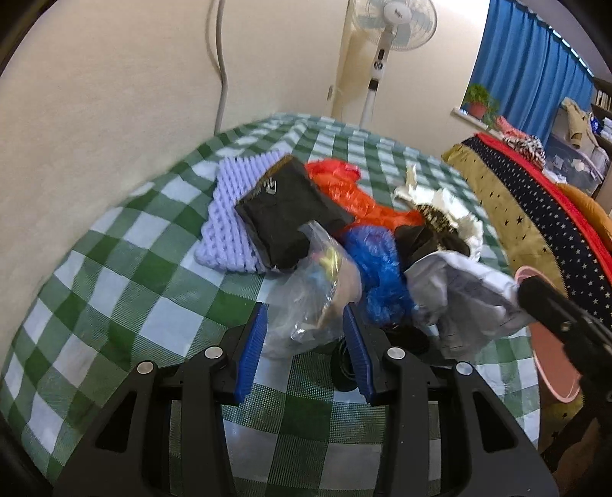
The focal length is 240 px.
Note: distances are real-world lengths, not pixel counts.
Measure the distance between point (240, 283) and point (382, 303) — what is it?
10.1cm

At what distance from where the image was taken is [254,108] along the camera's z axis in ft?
1.33

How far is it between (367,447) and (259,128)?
1.507ft

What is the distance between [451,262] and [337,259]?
68 millimetres

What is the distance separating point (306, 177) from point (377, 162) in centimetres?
26.5

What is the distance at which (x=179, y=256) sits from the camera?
0.15 m

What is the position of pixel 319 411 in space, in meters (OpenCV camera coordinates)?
(0.008, 0.092, 0.112)

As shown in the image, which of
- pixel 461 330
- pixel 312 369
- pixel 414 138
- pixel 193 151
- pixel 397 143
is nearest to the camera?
pixel 461 330

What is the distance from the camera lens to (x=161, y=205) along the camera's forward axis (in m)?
0.17

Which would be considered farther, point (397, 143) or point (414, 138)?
point (414, 138)

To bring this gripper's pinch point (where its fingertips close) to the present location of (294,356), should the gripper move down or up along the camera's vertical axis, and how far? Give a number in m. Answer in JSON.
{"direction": "down", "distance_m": 0.031}

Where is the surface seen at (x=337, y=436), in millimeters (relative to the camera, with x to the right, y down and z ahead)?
(18, 105, 102)

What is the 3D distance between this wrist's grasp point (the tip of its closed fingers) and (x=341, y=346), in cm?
3.1

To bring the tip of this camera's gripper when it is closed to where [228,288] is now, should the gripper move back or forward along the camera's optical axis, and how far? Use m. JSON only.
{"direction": "forward", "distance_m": 0.027}

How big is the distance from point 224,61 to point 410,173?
1.023 ft

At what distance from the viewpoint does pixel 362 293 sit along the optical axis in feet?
0.54

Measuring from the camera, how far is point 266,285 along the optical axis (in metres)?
0.17

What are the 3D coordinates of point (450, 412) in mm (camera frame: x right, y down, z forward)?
(46, 52, 51)

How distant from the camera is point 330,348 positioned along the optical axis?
0.14 metres

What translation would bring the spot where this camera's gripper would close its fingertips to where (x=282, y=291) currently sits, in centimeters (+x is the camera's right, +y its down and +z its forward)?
(-1.5, -0.7, 2.4)

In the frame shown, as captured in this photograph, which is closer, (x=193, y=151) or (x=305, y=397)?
(x=305, y=397)

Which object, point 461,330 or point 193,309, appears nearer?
point 461,330

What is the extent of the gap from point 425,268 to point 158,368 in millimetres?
130

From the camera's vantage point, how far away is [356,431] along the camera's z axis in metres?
0.10

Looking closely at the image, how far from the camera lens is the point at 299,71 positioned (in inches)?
21.14

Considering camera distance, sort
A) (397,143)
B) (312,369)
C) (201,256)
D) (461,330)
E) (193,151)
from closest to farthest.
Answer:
(461,330) → (312,369) → (201,256) → (193,151) → (397,143)

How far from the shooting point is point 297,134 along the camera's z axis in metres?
0.38
